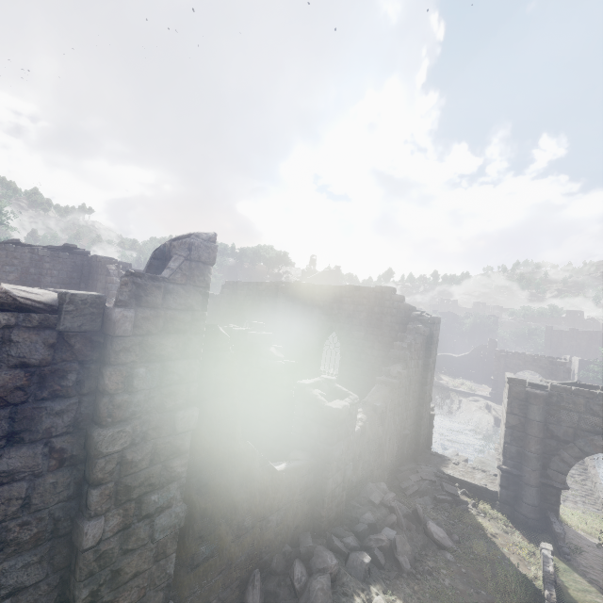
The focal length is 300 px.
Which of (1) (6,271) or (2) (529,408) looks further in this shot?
(1) (6,271)

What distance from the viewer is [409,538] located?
891 cm

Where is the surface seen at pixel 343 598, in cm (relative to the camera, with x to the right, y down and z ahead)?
(88, 626, 635)

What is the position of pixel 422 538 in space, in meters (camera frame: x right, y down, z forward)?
(3.66, 7.16, 9.11)

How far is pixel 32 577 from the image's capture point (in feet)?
11.1

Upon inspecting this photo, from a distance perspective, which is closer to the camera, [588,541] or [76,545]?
[76,545]

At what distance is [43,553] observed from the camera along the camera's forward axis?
3.46 metres

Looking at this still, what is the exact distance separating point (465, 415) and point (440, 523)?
28.7 meters

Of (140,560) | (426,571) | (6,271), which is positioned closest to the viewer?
(140,560)

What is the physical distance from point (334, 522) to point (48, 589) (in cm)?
685

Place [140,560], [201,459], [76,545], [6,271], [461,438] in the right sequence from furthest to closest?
[461,438], [6,271], [201,459], [140,560], [76,545]

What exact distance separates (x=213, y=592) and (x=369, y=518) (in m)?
5.19

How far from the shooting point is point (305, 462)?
25.3 feet

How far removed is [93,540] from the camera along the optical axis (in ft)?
11.6

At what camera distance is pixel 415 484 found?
12.7 metres

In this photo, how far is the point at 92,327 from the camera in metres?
3.66

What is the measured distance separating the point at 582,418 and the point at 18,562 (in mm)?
16237

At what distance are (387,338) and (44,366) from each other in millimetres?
16185

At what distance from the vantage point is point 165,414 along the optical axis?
4.21 m

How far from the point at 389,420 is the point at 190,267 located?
11085 mm

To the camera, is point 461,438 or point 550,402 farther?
point 461,438

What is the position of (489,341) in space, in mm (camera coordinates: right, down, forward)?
(30373, 6470, 48719)

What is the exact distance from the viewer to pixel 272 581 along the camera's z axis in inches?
254
